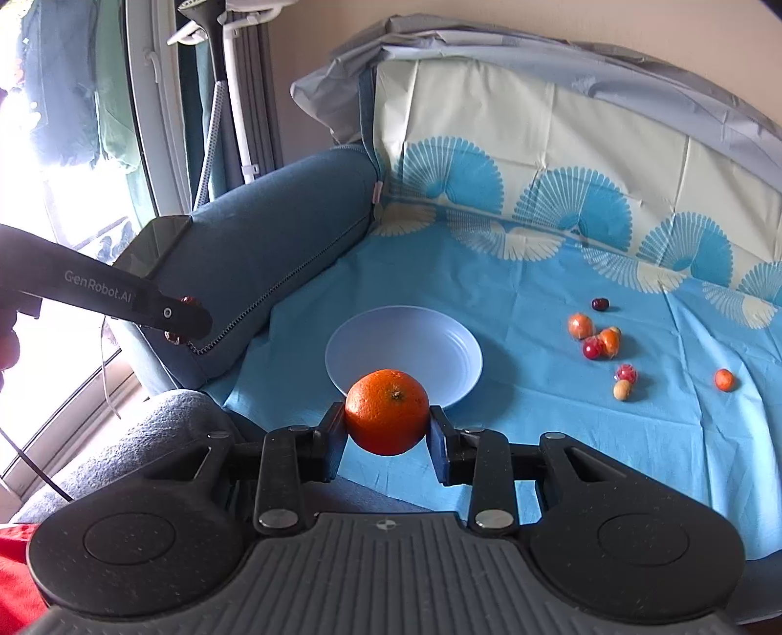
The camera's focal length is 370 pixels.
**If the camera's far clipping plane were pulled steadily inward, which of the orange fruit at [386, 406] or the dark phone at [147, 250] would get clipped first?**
the dark phone

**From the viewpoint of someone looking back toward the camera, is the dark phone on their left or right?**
right

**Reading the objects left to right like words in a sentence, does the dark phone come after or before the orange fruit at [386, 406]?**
before

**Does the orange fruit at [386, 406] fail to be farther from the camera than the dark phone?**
yes

